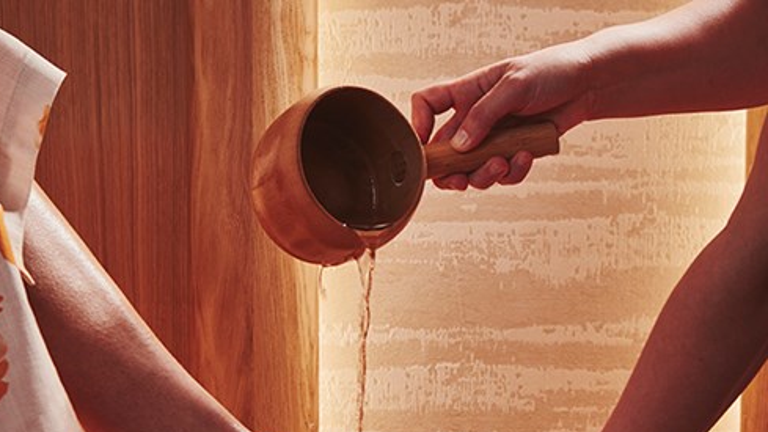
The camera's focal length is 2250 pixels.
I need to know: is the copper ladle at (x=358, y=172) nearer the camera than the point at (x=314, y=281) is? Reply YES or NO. YES
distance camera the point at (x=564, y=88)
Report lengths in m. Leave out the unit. 1.56
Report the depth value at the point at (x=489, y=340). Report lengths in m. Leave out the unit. 2.10
